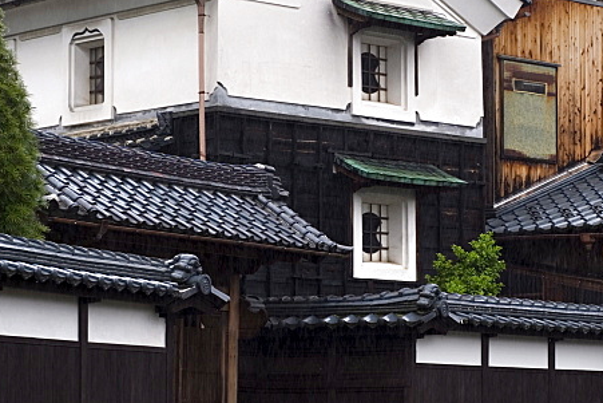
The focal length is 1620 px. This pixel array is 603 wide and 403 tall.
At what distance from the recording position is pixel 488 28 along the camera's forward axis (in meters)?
26.6

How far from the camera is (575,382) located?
2316 cm

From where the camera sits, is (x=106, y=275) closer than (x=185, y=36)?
Yes

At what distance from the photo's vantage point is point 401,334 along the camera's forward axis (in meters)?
20.8

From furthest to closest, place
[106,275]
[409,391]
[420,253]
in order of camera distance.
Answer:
[420,253] > [409,391] > [106,275]

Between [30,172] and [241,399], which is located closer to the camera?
[30,172]

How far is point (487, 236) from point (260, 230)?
18.5 feet

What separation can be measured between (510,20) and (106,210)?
1007 centimetres

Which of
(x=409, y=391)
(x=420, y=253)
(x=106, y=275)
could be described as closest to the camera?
(x=106, y=275)

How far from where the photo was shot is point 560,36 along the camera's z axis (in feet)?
95.2

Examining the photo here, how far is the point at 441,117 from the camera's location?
26098 mm

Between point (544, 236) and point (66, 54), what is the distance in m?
8.16

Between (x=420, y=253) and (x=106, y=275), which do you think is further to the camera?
(x=420, y=253)

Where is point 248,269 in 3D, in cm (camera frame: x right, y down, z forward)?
(-72, 92, 2190)

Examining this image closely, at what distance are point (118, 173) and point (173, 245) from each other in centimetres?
119

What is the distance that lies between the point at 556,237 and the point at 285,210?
5446 millimetres

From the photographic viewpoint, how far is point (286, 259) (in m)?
21.9

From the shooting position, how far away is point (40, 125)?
26.7 metres

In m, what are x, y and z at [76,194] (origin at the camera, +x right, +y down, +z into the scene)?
(-2.69, -0.08, 19.75)

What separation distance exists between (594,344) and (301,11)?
21.7 ft

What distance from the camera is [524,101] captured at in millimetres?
28311

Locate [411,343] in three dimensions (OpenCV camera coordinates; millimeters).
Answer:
(1404, 1818, 20762)

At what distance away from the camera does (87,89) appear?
26.5 metres
